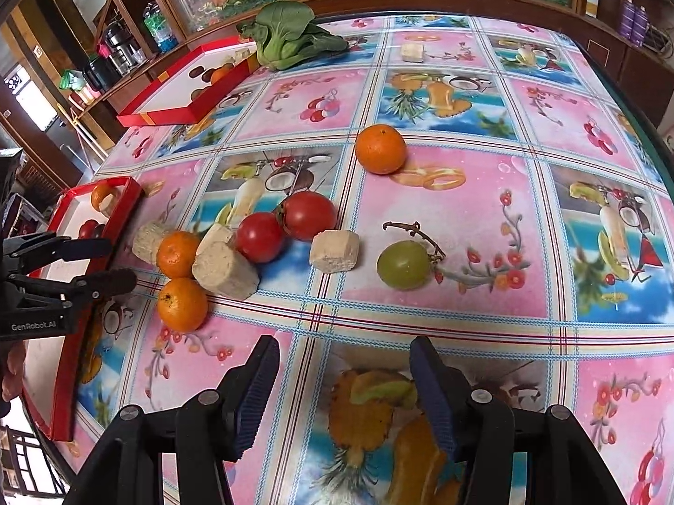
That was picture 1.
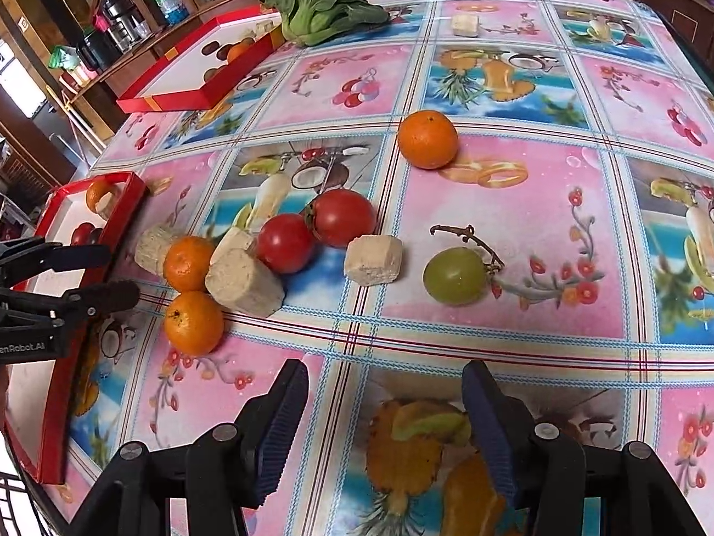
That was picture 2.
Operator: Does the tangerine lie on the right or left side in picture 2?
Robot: Left
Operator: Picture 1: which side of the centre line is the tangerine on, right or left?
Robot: Left
